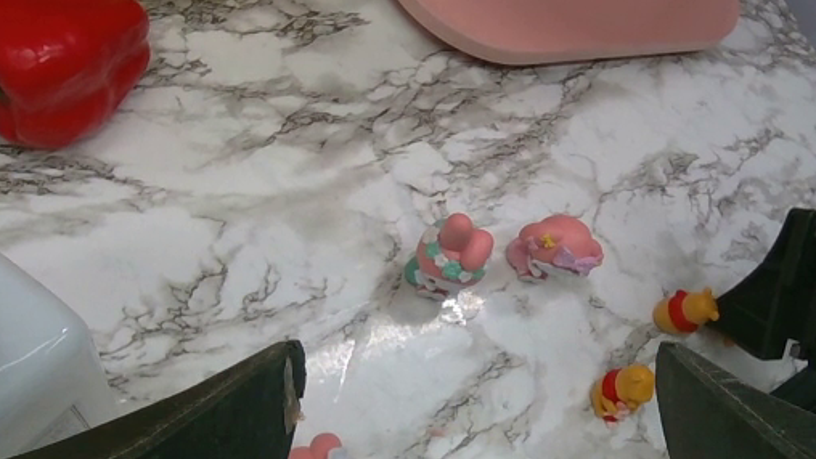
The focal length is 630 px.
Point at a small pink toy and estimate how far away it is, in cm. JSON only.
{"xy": [558, 244], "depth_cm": 39.3}
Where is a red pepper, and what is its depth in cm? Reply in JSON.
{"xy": [66, 37], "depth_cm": 29.1}
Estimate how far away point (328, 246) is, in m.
0.380
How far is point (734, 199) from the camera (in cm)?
57.3
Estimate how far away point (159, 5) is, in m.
0.386
